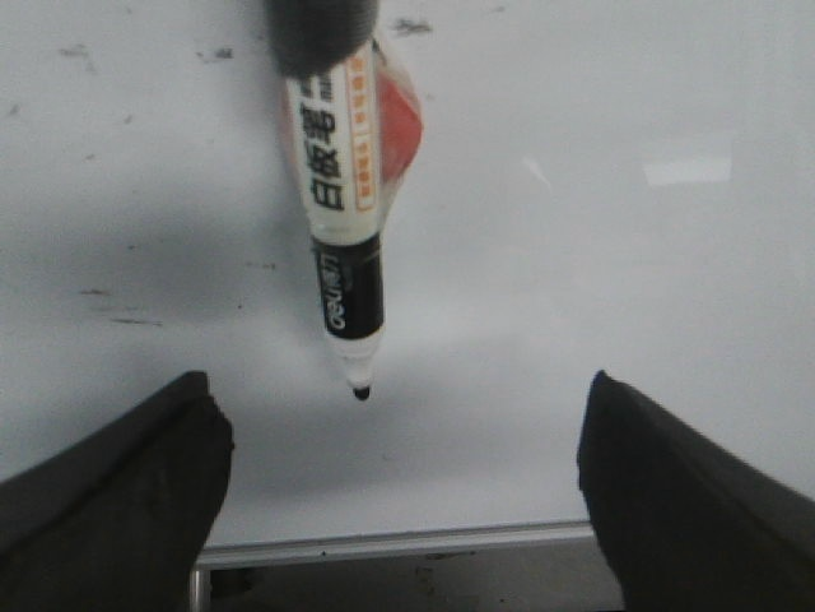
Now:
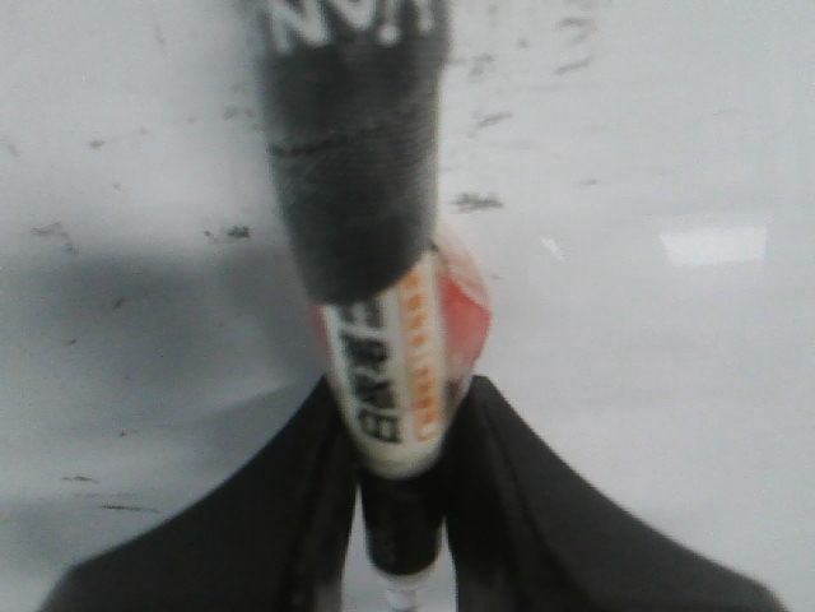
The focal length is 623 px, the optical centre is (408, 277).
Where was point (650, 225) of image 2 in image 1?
[548, 53]
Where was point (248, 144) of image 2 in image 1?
out of view
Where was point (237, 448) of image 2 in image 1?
[226, 262]
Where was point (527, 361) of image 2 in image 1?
[460, 183]
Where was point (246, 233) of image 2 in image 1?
[230, 55]
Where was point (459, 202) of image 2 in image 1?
[397, 26]
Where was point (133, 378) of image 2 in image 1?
[139, 191]
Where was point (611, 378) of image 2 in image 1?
[528, 199]
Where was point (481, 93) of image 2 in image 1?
out of view
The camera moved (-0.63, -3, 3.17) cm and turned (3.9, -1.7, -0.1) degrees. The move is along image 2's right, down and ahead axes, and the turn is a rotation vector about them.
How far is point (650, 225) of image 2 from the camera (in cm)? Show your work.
Match in image 1: (548, 53)
Lens distortion: small
With the camera's turn undone = (548, 53) rotated by (-3.9, 1.7, 0.1) degrees = (565, 99)
Shift in y = 99 - 225 = -126 px
Pixels from centre = 99 - 277 = -178 px
Depth = (focal length * move down - pixels from centre * move ahead) / shift = (623 * (-3) - (-178) * 3.17) / (-126) = (-1869 - (-564.26)) / (-126) = -1304.74 / (-126) = 10.4 cm
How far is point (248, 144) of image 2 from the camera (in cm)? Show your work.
Match in image 1: out of view, so can't triangulate
Depth by eye: about 9.3 cm
